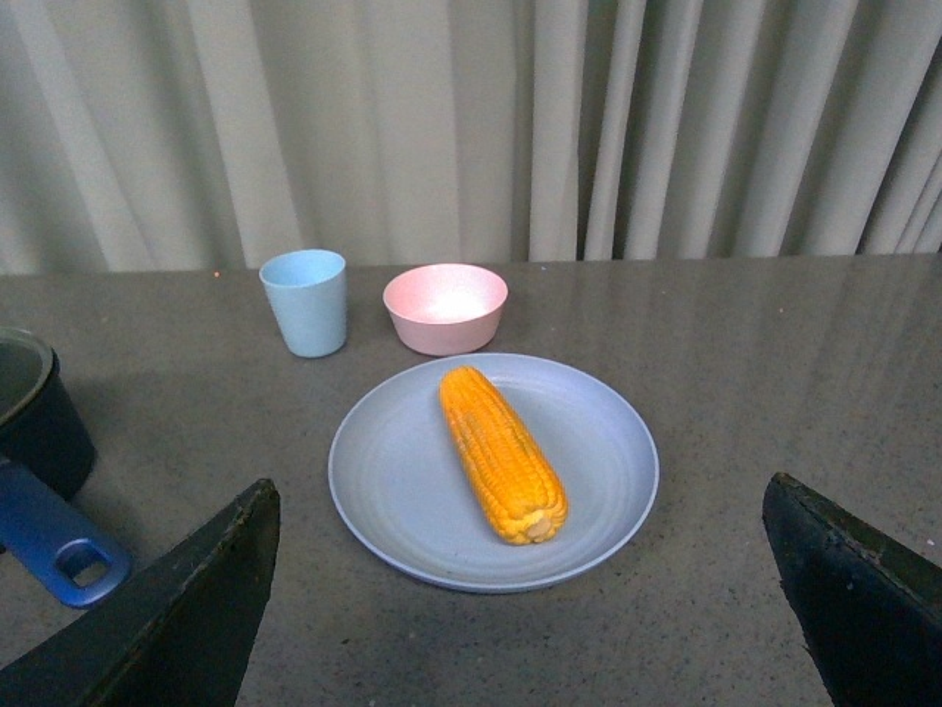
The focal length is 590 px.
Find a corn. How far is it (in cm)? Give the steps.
Pixel: (499, 448)
Opposite edges: (465, 472), (534, 438)
Apparent size = √((534 − 465)² + (472 − 438)²) = 77 px
Real size ≈ 5.0 cm
Distance from the camera = focal length × real size ÷ apparent size = 590 × 5.0 ÷ 77 = 38.3 cm
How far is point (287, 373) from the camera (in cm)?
53.1
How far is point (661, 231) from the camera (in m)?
0.724
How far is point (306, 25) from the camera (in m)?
0.598
